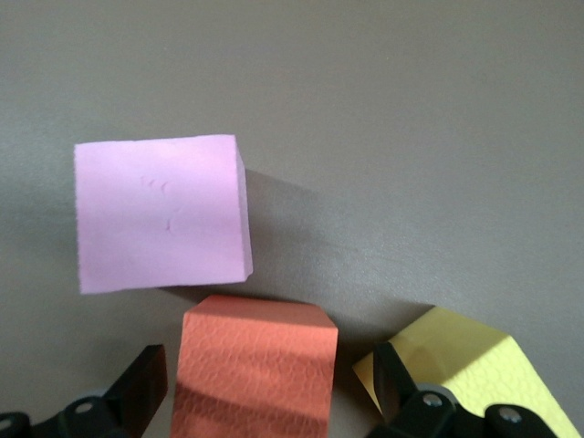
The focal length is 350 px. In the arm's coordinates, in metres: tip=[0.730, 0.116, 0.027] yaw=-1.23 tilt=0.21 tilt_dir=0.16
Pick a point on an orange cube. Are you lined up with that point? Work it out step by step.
Orange cube: at (257, 365)
Spot straight below the gripper: (270, 348)
Error right in the image ≈ -0.004 m
Error up in the image ≈ 0.003 m
Image right, in the arm's axes = (cos(yaw), sin(yaw)) = (cos(-1.23), sin(-1.23)) = (0.334, -0.942)
Image up, in the arm's axes = (-sin(yaw), cos(yaw)) = (0.942, 0.334)
Move = error right * image right + error up * image up = -0.004 * (0.334, -0.942) + 0.003 * (0.942, 0.334) = (0.001, 0.005) m
Target = tip + move = (0.730, 0.116) + (0.001, 0.005) = (0.731, 0.121) m
Distance to move = sqrt(0.001^2 + 0.005^2) = 0.005 m
Lined up (within 0.02 m)? 0.005 < 0.02, so yes
